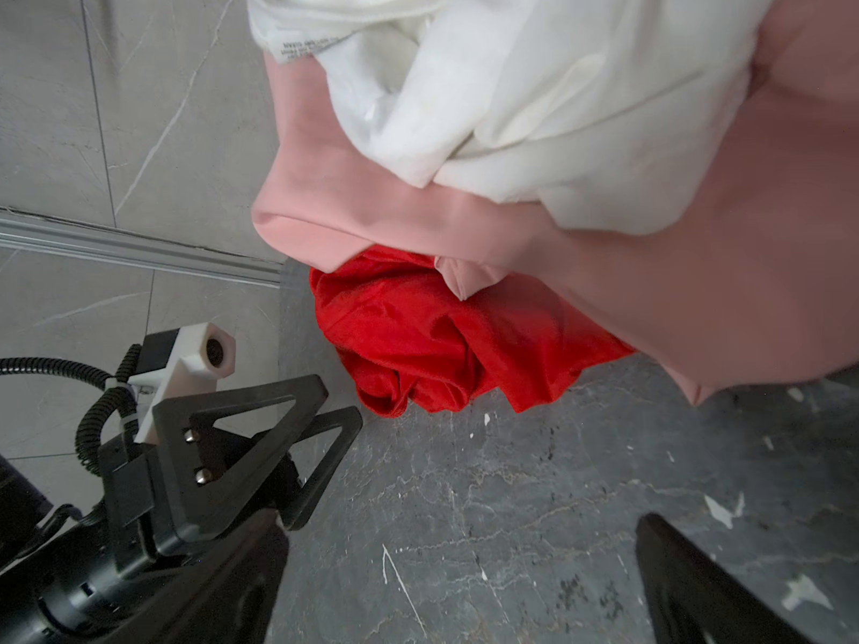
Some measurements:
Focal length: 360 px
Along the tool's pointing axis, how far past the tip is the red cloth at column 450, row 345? 10.1 cm.
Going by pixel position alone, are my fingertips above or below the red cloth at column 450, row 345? Below.
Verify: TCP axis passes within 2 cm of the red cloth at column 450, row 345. Yes.
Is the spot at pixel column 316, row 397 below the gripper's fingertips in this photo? No.
